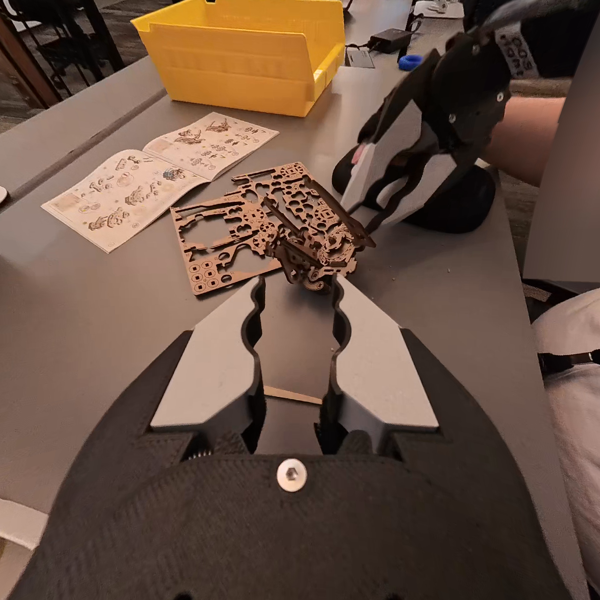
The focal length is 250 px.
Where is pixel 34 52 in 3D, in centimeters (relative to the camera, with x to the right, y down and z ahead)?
(-268.8, -250.4, 254.9)

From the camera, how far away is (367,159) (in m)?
0.204

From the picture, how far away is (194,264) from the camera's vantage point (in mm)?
247

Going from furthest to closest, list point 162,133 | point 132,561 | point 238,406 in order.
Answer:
point 162,133 → point 238,406 → point 132,561

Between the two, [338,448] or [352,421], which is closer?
[352,421]

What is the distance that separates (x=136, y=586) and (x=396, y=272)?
251 millimetres

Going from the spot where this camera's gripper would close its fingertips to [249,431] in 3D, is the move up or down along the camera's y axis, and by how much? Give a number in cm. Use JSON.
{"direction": "down", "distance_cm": 10.4}

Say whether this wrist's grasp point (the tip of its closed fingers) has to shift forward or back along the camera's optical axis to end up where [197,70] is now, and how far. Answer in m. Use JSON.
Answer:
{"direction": "forward", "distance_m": 0.257}

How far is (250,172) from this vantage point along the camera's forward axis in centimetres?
33.4

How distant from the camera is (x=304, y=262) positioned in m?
0.207

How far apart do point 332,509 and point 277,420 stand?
141 mm

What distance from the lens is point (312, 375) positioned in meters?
0.194

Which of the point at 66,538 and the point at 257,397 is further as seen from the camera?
the point at 257,397

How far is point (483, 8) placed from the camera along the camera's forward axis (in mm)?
1141

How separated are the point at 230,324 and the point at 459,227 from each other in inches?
10.83

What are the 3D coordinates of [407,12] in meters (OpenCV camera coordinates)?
(0.392, -1.047, 0.916)

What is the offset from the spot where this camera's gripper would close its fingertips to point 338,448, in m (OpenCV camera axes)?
(0.026, 0.113, 0.015)

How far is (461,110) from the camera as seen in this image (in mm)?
199

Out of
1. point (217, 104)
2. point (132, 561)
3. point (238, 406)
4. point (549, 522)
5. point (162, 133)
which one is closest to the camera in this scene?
point (132, 561)

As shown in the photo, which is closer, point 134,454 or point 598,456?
point 134,454

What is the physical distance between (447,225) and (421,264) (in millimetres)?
59

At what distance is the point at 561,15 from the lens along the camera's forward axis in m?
0.131

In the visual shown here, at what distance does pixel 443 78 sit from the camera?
7.40 inches

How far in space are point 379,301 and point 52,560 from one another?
0.223m

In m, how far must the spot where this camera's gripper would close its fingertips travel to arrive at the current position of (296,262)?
0.056

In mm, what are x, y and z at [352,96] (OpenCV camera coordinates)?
(98, -384, 474)

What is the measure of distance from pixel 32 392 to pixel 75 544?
21.7 cm
